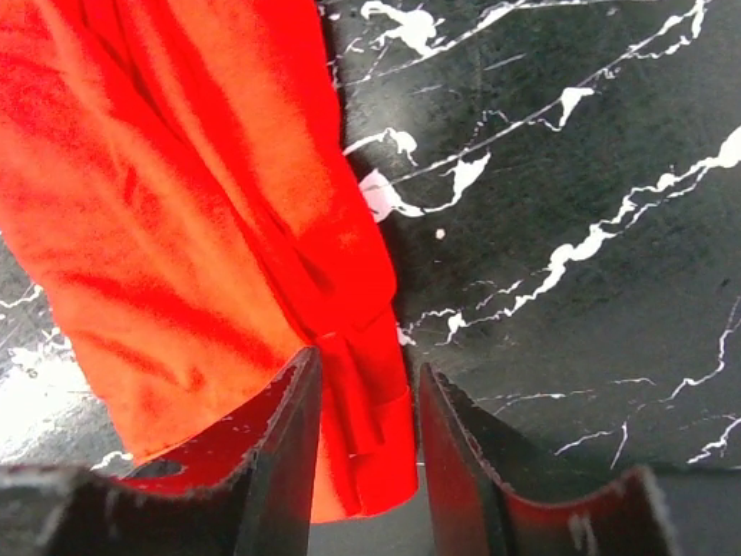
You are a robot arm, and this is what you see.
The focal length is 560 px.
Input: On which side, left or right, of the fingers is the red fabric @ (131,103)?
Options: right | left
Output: left
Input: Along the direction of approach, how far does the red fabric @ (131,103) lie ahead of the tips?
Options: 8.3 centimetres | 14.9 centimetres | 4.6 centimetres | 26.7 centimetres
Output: 4.6 centimetres
